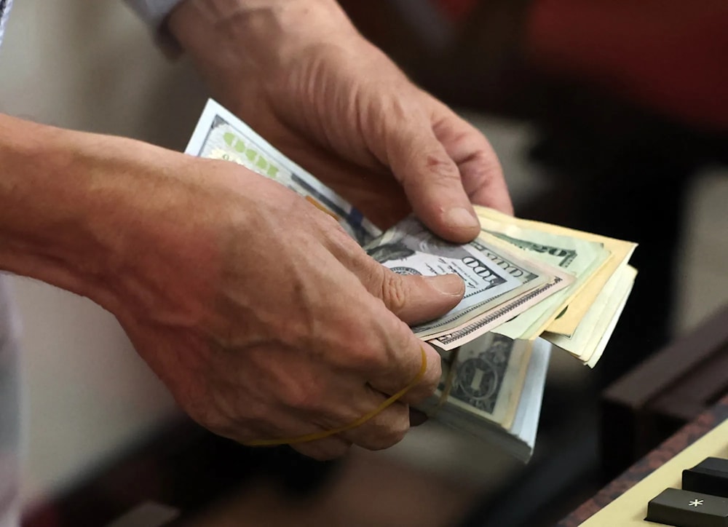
What's the distance from my viewpoint to the rubber band near (349, 425)? Reply in plain English.
=> It's about 45.4 centimeters away.
What is the distance between the camera and the banknote near (477, 270)? Reply in plain English.
=> Roughly 52.0 centimeters.
Say whether the surface at (72, 432) sits closer to the lens than the surface at (48, 236) does.
=> No
Using depth, how far is the money bundle near (494, 303) from the rubber band near (349, 425)? Reply in plain English.
=> It comes to 8.3 centimeters.
Which has the larger depth value, the surface at (418, 367) or the surface at (368, 151)? Reply in plain English.
=> Probably the surface at (368, 151).
Estimate how far the banknote near (477, 270) lies from the surface at (72, 432) in the physical scene. Reply in plain English.
=> roughly 18.7 centimeters
